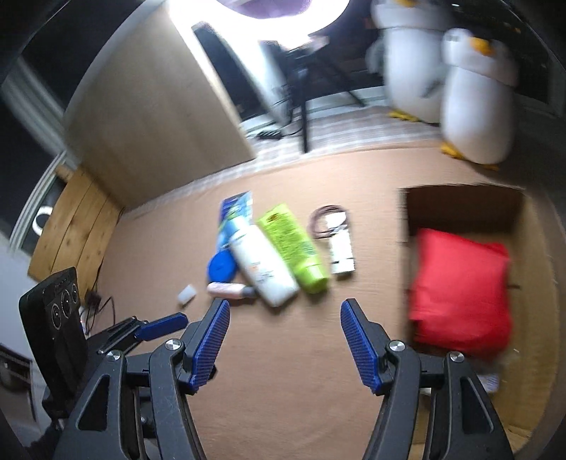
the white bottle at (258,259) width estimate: 49 mm
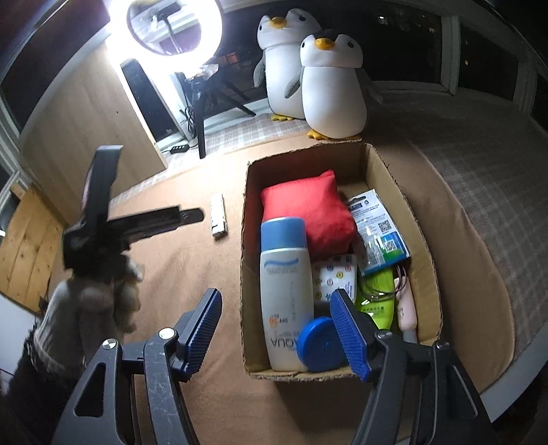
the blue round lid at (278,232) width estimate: 28 mm
